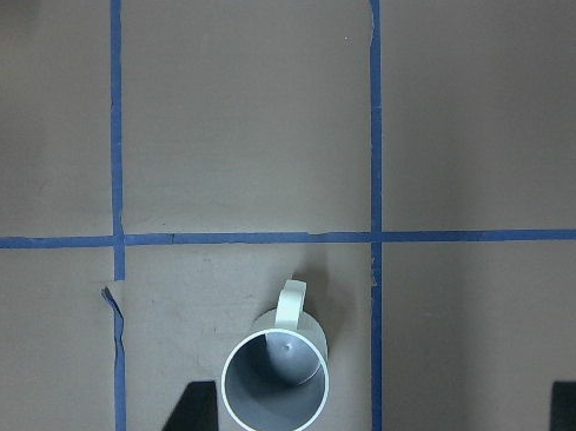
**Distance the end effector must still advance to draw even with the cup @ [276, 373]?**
approx. 335 mm

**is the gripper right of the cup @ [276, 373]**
yep

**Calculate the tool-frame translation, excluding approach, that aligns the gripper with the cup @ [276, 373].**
72 mm to the left and 145 mm down

